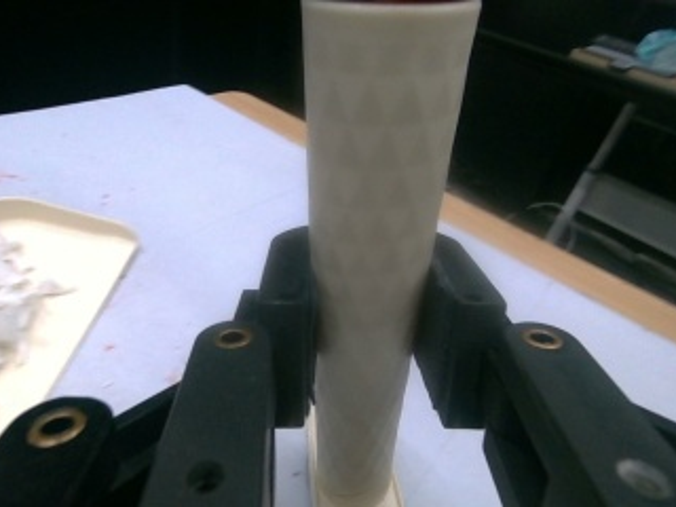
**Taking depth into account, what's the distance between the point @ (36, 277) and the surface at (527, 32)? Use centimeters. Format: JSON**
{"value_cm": 185.3}

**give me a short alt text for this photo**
robot gripper holding a pale patterned cylinder

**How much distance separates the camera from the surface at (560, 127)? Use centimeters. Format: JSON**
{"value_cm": 159.3}

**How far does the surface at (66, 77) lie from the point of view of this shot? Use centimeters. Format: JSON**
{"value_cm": 106.7}

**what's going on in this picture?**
a black two-fingered gripper is holding a pale, tapered cylinder with a faint triangle pattern over a white-topped table, with a cream tray off to the left.

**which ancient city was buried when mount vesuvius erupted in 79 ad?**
pompeii was buried by the eruption, along with nearby herculaneum.

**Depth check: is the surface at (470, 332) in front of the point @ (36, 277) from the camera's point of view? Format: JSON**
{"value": true}

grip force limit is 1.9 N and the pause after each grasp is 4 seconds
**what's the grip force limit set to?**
1.9 N

